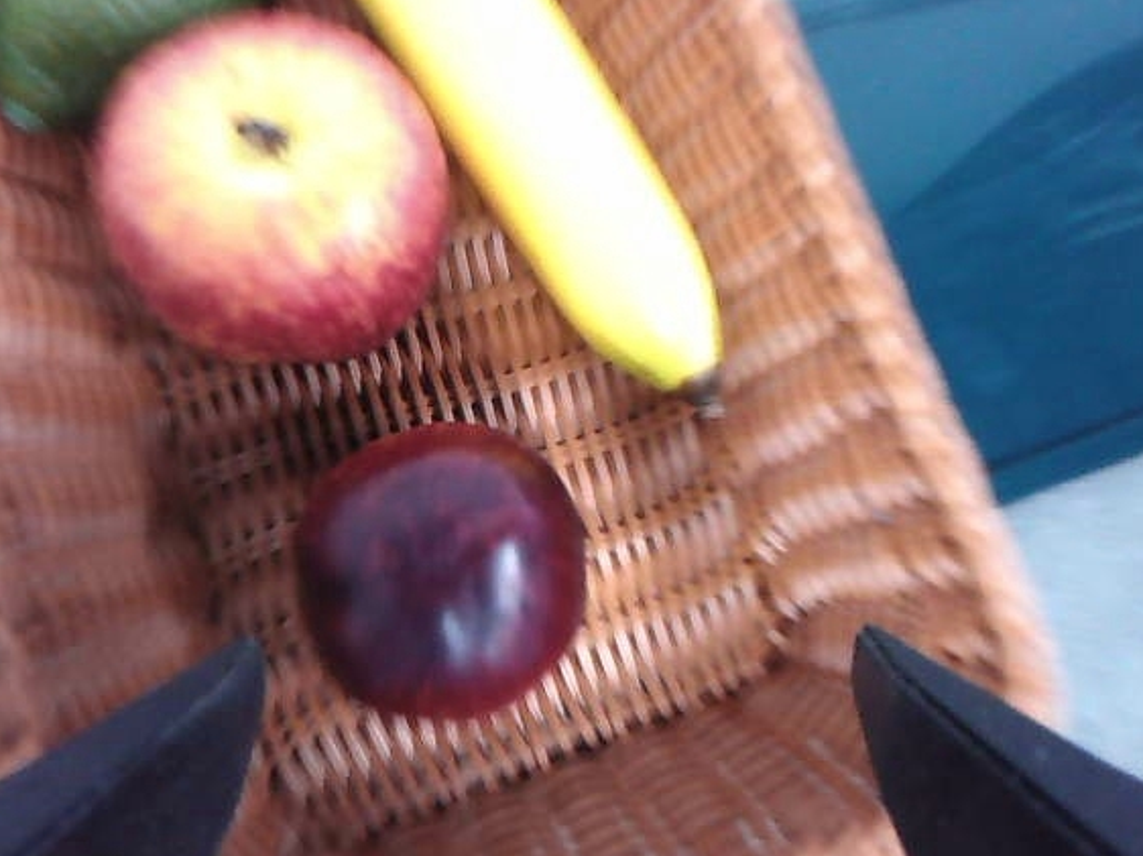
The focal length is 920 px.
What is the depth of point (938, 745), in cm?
9.8
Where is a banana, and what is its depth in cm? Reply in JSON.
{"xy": [537, 161], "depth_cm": 20.7}
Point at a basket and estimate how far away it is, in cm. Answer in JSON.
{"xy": [794, 499], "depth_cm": 22.3}
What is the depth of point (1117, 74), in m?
0.29
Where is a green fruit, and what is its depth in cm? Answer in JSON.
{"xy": [90, 11], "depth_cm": 18.8}
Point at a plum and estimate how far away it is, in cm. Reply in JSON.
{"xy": [440, 568], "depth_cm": 16.7}
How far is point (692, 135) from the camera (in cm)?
22.8
